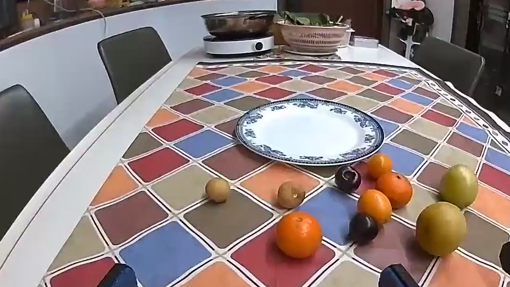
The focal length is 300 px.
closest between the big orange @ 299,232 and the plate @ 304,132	the big orange
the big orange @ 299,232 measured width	0.04 m
